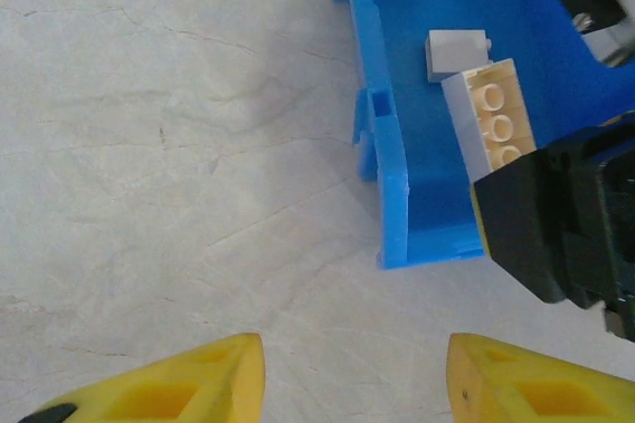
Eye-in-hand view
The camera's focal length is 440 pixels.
Which way should the beige lego at x=485, y=101 slide to reach the farther side edge of the photo, left or right?
Answer: left
Is the gripper's horizontal pixel coordinate larger or smaller than the beige lego at x=485, y=101's, when x is measured from the right edge of the camera image?
Answer: larger
